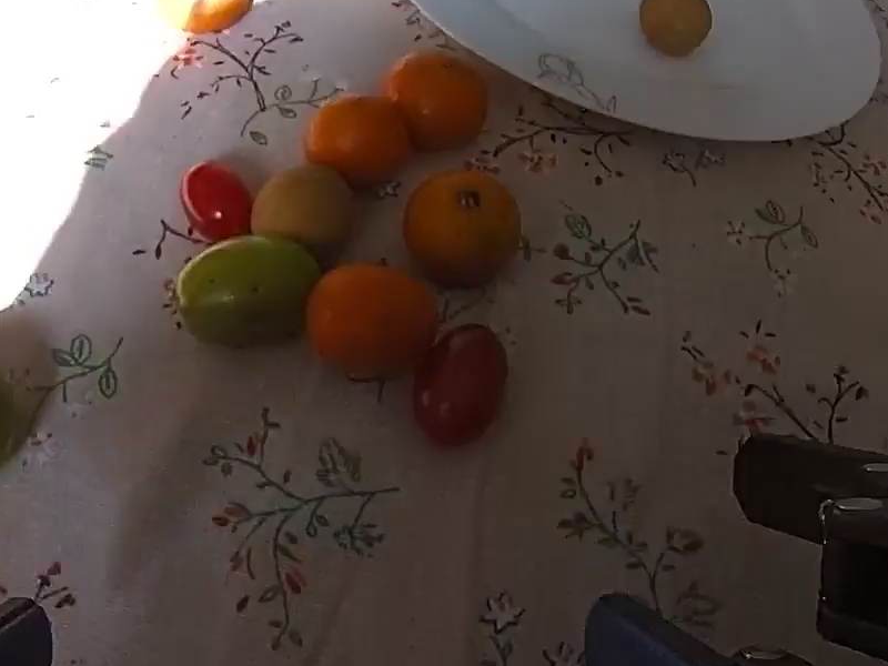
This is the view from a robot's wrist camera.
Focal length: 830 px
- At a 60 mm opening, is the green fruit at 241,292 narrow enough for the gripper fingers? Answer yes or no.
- yes
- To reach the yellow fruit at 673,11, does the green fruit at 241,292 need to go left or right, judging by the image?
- right
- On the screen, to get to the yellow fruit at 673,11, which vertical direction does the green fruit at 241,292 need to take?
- up
